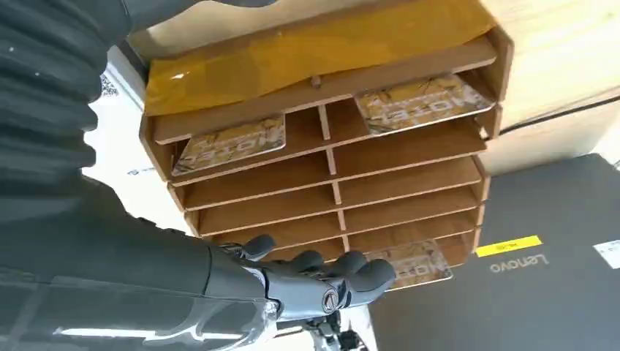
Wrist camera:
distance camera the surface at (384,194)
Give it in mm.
Roughly 213 millimeters

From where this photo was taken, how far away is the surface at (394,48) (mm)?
Roughly 177 millimeters

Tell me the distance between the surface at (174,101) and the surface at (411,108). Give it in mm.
Roughly 131 millimeters

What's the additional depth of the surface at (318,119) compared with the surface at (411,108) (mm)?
Roughly 46 millimeters

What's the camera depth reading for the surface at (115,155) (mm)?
Roughly 234 millimeters

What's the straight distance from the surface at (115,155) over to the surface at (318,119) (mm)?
Roughly 156 millimeters

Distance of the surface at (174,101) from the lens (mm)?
Roughly 181 millimeters

